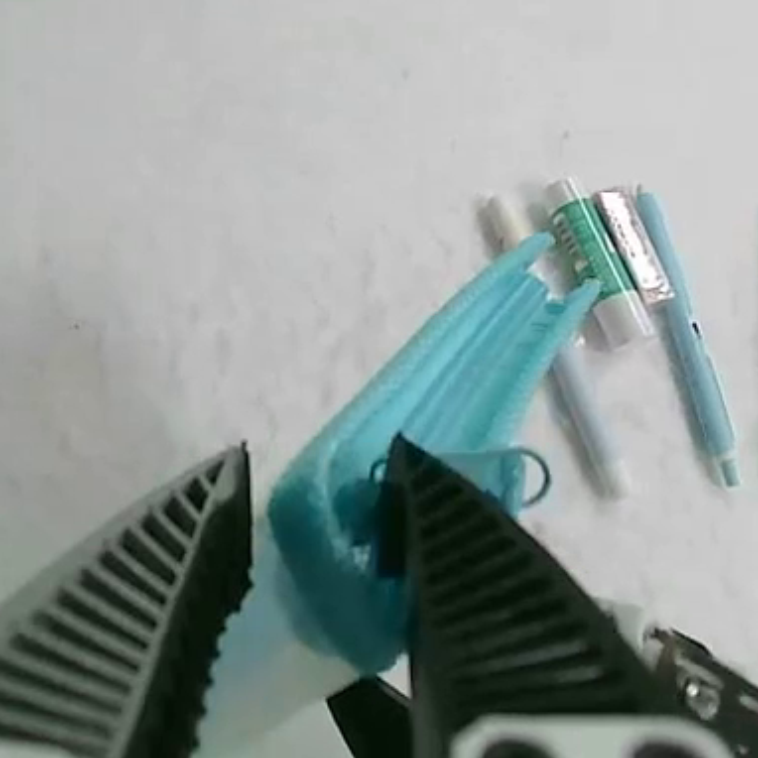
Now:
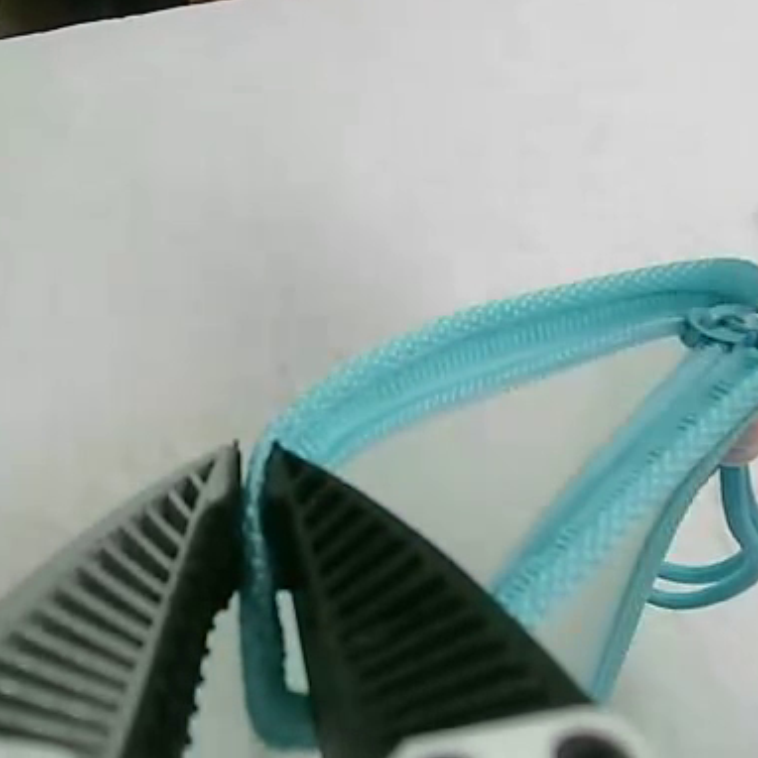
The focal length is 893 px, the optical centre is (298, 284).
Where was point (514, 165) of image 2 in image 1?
[327, 100]
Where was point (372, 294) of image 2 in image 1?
[171, 201]
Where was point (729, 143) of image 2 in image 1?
[515, 119]
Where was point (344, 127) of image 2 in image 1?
[171, 26]
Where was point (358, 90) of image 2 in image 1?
out of view
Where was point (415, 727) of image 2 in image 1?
on the gripper
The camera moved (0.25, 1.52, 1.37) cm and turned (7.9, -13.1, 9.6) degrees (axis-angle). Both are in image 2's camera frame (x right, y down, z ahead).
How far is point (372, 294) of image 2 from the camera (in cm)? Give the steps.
Same point in image 1: (171, 201)
Lens distortion: small
Without the rotation = (171, 201) rotated by (-7.9, 13.1, -9.6) degrees = (374, 330)
Parallax in y = 330 - 294 = 36 px
Pixels from centre = 330 - 284 = 46 px
Depth = (focal length · move down - pixels from centre · move ahead) / parallax = (893 · 1.52 - 46 · 1.37) / 36 = (1357.36 - 63.02) / 36 = 1294.34 / 36 = 36.0 cm
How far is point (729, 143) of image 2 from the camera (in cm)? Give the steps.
Same point in image 1: (515, 119)
Lens distortion: small
Without the rotation = (515, 119) rotated by (-7.9, 13.1, -9.6) degrees = (717, 182)
Parallax in y = 182 - 143 = 39 px
Pixels from centre = 182 - 284 = -102 px
Depth = (focal length · move down - pixels from centre · move ahead) / parallax = (893 · 1.52 - (-102) · 1.37) / 39 = (1357.36 - (-139.74)) / 39 = 1497.1 / 39 = 38.4 cm
